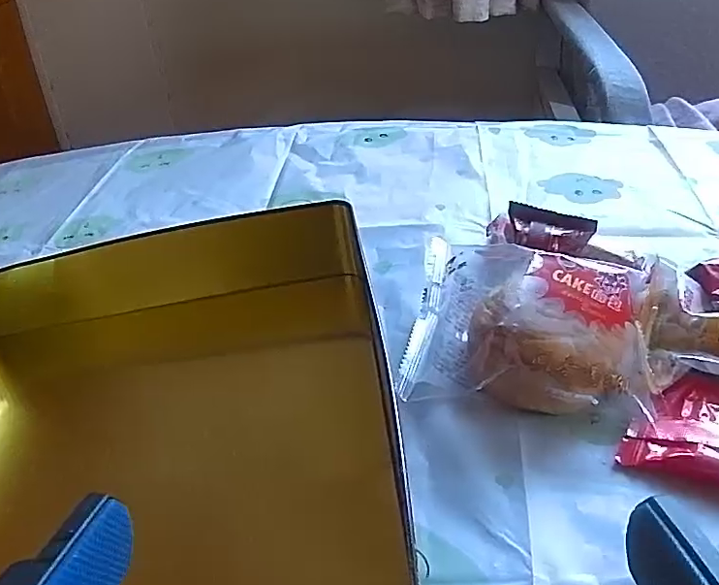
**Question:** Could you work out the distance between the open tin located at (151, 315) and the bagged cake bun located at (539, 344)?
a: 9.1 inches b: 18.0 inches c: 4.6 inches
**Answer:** a: 9.1 inches

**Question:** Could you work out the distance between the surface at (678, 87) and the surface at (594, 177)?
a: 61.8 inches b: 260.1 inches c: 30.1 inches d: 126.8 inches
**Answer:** c: 30.1 inches

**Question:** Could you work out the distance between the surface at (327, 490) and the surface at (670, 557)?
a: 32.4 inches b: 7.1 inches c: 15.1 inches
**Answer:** b: 7.1 inches

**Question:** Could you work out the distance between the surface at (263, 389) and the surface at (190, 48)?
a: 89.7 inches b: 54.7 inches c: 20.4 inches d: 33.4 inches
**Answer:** b: 54.7 inches

